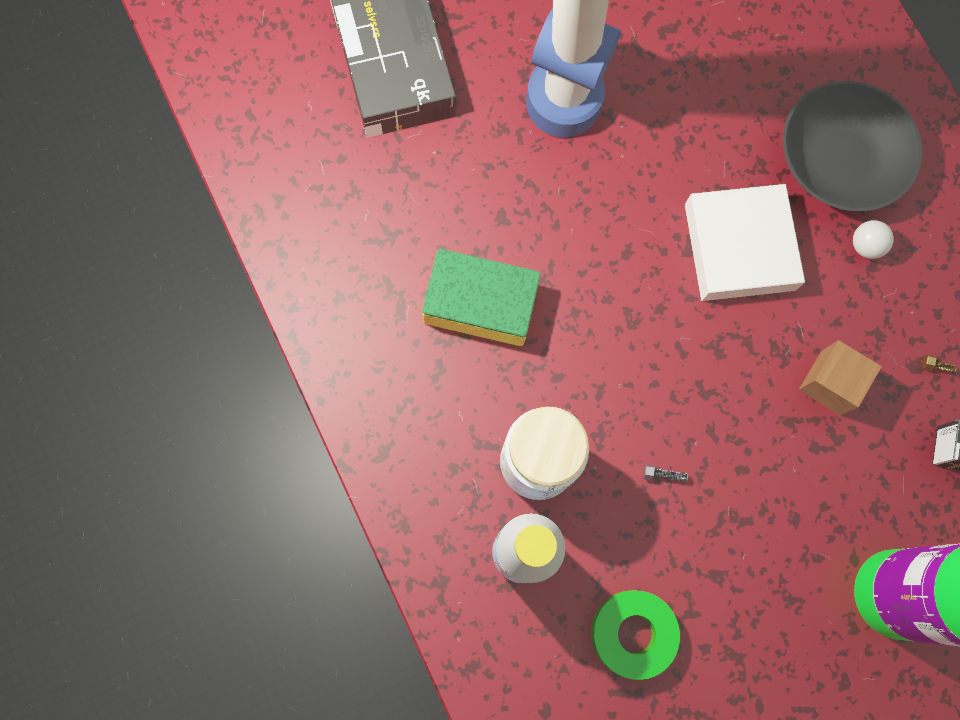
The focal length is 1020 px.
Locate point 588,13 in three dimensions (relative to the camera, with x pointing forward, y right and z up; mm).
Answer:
(741, 79, 252)

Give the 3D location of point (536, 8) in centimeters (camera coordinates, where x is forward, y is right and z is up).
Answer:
(99.6, 5.5, 34.3)

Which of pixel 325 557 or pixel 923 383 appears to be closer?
pixel 923 383

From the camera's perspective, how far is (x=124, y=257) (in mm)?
1625

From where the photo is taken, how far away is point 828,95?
95.9cm

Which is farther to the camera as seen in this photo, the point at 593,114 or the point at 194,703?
the point at 194,703

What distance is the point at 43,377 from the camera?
1.580 m

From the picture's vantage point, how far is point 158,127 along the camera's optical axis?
1.675 m

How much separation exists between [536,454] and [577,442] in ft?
0.110

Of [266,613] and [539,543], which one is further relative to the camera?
[266,613]

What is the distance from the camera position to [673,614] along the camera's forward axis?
85.5 cm

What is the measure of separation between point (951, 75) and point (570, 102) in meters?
1.112

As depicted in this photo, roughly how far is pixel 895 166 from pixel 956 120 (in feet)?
0.293

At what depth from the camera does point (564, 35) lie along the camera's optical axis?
2.606 ft

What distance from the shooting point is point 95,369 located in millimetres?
1585

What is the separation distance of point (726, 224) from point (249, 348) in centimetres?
90.0

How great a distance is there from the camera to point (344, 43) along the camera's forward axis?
3.067 ft
